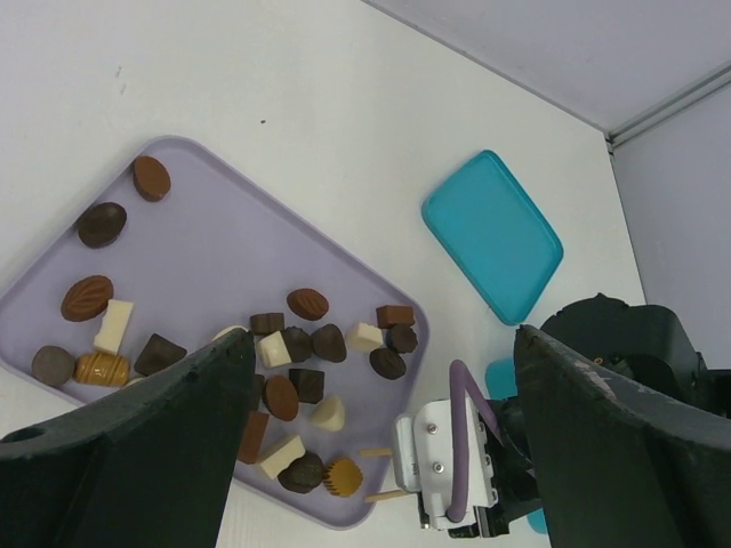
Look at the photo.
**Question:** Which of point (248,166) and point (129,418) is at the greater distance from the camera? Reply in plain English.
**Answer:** Point (248,166) is more distant.

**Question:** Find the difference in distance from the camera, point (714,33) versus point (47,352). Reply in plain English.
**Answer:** It's 0.407 metres deeper.

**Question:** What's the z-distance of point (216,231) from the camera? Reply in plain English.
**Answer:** About 0.417 metres.

